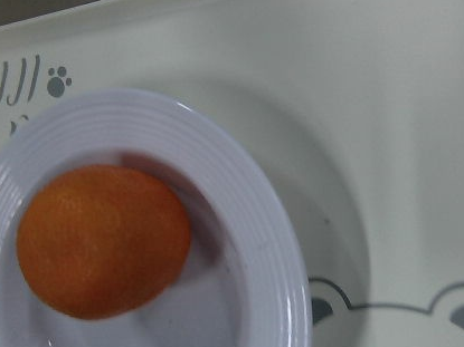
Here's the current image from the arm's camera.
The nearer to the camera, of the round plate and the orange, is the orange.
The orange measures 7.6 cm across.
The straight-line distance between the round plate at (221, 339) and the orange at (105, 232) is 8.5 cm.
